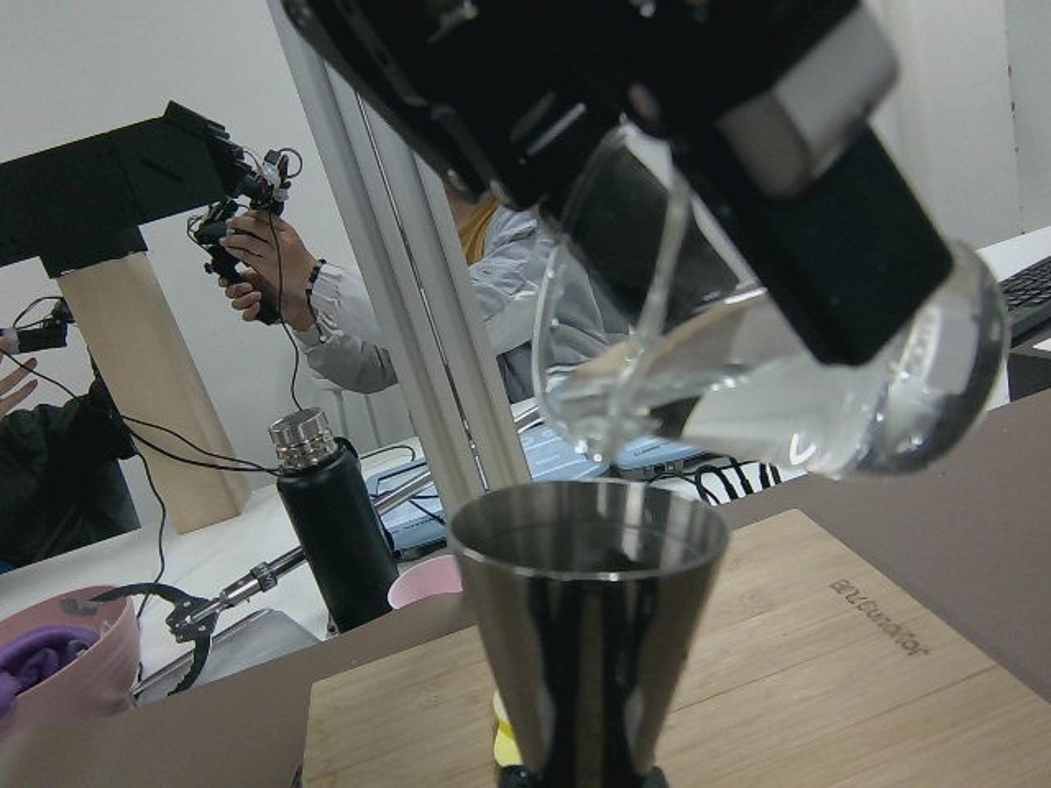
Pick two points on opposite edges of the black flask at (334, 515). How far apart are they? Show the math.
Physical size: about 6.5 cm
Edge pixels: (297, 531), (368, 501)
Size in pixels = sqrt((368 - 297)^2 + (531 - 501)^2) = 77 px
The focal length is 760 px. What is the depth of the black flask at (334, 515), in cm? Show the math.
Depth = focal length * physical size / size in pixels = 760 * 6.5 / 77 = 64.2 cm
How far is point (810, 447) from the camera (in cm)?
17.0
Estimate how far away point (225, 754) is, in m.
0.455
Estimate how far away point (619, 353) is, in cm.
19.4
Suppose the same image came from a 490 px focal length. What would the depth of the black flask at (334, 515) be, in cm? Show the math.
Depth = focal length * physical size / size in pixels = 490 * 6.5 / 77 = 41.4 cm
